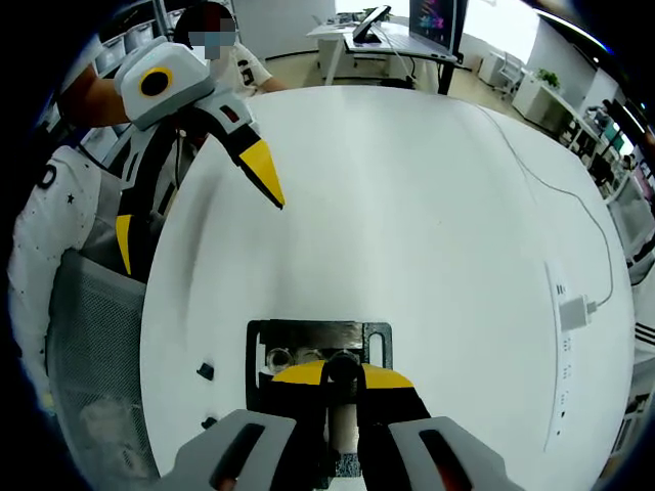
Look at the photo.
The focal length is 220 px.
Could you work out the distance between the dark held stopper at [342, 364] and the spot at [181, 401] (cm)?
21.4

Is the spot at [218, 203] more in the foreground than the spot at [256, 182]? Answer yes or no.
no

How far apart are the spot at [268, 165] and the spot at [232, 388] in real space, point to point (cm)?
20.6

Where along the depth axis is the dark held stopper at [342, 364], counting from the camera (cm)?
11.8

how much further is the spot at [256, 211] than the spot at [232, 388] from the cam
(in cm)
7.7

